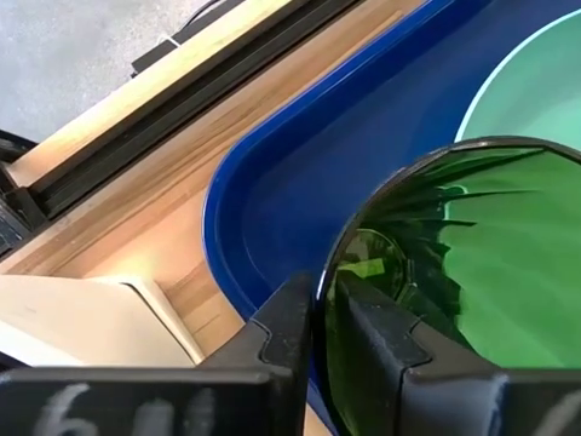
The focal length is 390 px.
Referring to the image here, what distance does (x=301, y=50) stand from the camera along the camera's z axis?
24.7 centimetres

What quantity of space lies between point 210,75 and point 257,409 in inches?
9.00

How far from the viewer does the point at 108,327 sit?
14.9 cm

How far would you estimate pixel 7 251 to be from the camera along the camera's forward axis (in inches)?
9.25

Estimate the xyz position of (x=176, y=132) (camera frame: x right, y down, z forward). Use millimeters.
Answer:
(-71, -53, 243)

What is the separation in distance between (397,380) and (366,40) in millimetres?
236

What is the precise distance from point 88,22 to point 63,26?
0.074 meters

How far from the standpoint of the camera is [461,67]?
0.254m

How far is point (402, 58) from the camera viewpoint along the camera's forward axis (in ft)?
0.798

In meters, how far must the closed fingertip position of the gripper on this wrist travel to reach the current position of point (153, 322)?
0.121

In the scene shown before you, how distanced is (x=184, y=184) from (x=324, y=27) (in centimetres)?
13.3

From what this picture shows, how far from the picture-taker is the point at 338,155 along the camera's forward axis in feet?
0.815

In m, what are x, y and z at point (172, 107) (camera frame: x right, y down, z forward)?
(-0.071, -0.066, 0.235)

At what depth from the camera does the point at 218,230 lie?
0.226 metres

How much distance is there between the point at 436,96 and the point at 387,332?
221 mm

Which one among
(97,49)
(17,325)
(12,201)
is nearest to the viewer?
(17,325)

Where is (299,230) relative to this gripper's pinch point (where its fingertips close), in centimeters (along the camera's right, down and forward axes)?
(-0.5, -1.2, 13.6)

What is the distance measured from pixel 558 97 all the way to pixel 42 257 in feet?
1.098

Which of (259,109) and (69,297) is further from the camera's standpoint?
(259,109)

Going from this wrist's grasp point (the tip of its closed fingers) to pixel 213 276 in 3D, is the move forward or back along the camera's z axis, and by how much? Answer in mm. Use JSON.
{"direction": "forward", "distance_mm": 115}

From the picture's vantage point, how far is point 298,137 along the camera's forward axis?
0.240 m

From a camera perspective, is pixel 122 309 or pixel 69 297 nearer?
pixel 69 297

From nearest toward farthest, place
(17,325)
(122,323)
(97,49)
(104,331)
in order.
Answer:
(17,325) → (104,331) → (122,323) → (97,49)

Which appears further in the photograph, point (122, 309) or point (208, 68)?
point (208, 68)

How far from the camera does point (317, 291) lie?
0.321ft

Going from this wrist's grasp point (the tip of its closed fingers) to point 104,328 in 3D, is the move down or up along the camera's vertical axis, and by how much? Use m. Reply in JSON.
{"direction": "down", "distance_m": 0.021}

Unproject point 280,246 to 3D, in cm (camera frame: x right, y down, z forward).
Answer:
(-0.6, 1.8, 24.4)
